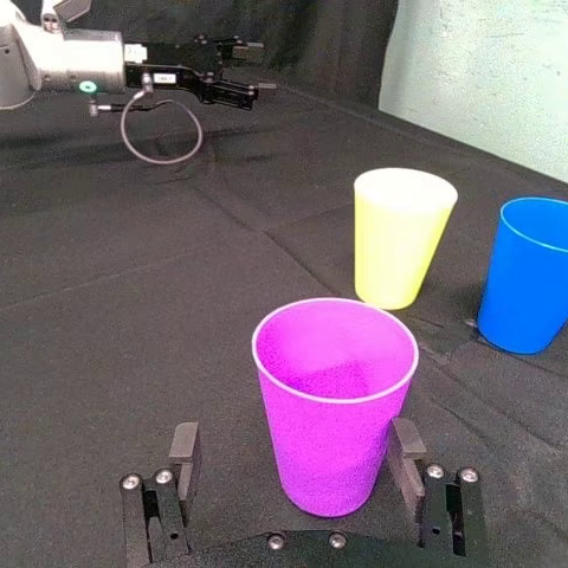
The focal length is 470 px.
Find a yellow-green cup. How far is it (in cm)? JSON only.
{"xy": [401, 237], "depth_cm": 28.3}
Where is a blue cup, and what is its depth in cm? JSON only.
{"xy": [544, 273], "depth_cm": 25.0}
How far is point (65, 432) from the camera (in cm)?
24.4
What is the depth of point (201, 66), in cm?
45.9
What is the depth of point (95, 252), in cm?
38.4
